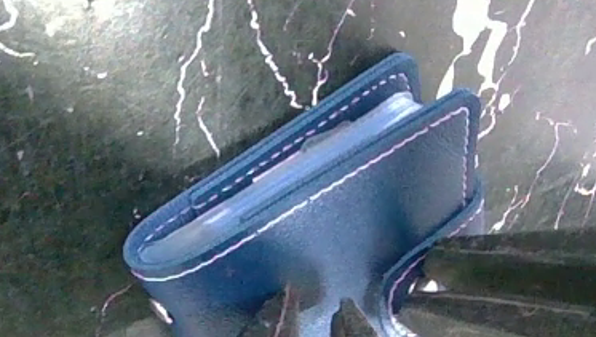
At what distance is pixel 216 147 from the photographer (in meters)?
0.135

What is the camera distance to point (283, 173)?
0.139 m

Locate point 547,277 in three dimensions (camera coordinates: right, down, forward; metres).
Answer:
(0.051, 0.022, 0.139)

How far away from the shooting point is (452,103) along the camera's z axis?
145 mm

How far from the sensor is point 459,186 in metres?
0.161

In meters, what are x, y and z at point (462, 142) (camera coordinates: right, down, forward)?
(0.037, -0.006, 0.153)

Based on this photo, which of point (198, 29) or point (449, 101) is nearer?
point (198, 29)

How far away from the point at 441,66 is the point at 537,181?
80mm

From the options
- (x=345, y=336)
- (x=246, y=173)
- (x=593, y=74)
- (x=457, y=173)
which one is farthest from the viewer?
(x=593, y=74)

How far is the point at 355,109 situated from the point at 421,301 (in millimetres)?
44

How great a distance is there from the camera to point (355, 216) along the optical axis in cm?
14.5

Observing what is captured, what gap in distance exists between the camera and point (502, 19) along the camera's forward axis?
0.168 meters

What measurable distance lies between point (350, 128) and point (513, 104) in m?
0.067

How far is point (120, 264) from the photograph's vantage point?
0.135 meters

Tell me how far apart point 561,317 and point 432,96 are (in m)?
0.064

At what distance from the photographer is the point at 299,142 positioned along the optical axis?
0.469 ft

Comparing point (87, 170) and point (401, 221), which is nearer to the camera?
point (87, 170)

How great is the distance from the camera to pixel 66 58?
0.354 ft

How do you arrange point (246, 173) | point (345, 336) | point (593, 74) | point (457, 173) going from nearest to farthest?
1. point (345, 336)
2. point (246, 173)
3. point (457, 173)
4. point (593, 74)

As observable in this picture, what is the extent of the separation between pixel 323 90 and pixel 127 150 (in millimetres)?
43

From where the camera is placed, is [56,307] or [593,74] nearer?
[56,307]

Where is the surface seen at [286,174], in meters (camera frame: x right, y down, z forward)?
(-0.002, 0.001, 0.139)
